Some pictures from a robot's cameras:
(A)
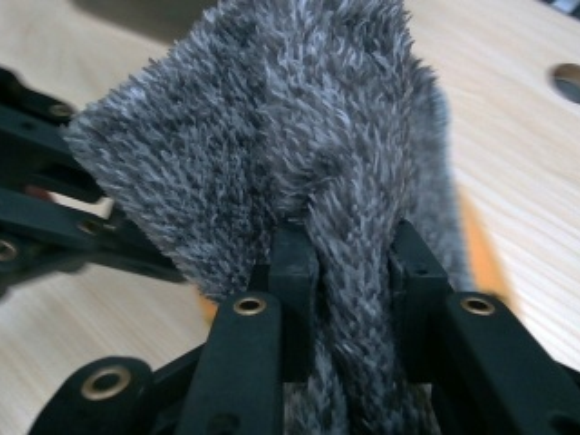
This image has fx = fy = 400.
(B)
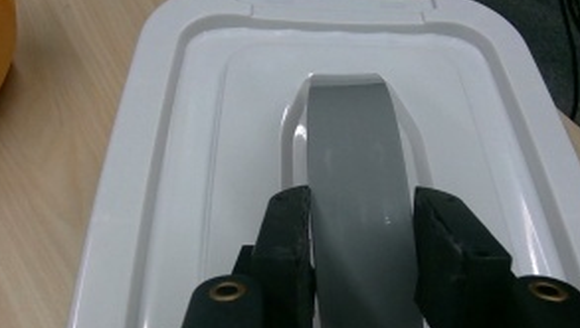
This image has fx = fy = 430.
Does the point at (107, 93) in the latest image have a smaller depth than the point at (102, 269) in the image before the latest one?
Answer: no
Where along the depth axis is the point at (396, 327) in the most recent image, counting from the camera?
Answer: 9.4 cm
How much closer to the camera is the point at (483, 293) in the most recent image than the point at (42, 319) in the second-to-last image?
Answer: 14.7 cm
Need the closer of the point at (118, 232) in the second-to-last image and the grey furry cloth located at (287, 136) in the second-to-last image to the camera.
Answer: the grey furry cloth located at (287, 136) in the second-to-last image
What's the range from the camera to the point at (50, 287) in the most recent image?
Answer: 25.8 cm
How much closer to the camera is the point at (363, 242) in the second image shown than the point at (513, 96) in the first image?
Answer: 21.1 cm
